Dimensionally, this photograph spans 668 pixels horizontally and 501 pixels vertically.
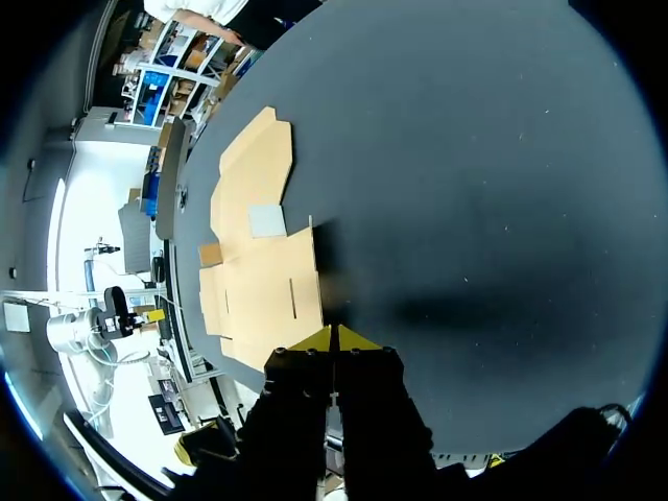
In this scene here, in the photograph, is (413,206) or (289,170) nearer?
(413,206)

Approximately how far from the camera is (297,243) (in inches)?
8.92

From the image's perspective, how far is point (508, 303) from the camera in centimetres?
10.7

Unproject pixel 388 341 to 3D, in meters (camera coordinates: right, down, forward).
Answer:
(0.042, 0.072, 0.162)

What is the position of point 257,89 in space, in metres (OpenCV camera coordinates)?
(-0.153, -0.312, 0.319)

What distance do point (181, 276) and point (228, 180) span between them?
1.601ft

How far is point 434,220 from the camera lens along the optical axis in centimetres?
14.2

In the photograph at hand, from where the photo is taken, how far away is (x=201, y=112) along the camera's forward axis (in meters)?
2.19

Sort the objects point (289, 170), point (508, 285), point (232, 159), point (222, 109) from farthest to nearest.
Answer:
point (222, 109) → point (232, 159) → point (289, 170) → point (508, 285)

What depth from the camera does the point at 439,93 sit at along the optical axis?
13.0cm

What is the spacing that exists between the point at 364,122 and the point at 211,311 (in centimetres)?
40.5

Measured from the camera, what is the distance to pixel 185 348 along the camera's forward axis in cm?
106.1

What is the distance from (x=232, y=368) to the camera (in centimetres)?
36.2

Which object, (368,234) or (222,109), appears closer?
(368,234)

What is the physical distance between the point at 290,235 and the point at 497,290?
0.660ft

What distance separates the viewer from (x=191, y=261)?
1.695ft

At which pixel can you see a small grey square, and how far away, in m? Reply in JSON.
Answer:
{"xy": [266, 221], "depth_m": 0.225}

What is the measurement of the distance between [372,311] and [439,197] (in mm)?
102
